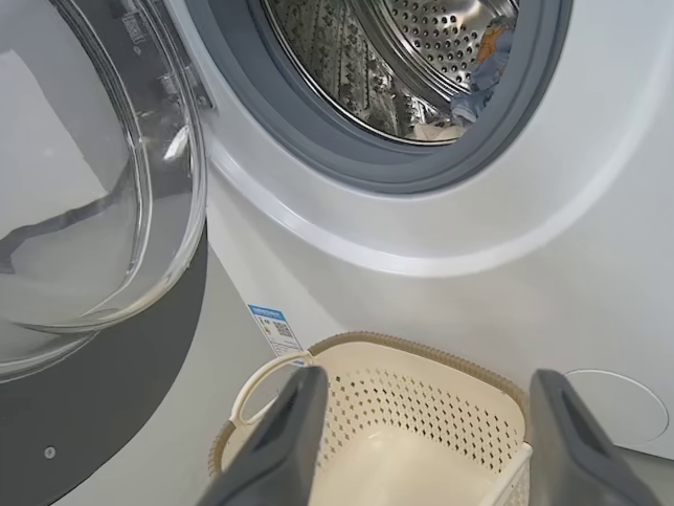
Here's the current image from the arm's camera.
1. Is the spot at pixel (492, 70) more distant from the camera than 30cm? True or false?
true
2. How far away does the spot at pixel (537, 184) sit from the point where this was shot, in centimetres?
36.0cm
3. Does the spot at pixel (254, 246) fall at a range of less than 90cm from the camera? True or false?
true
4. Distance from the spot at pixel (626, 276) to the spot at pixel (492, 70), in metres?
0.254m
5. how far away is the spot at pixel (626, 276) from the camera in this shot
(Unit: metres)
0.337m
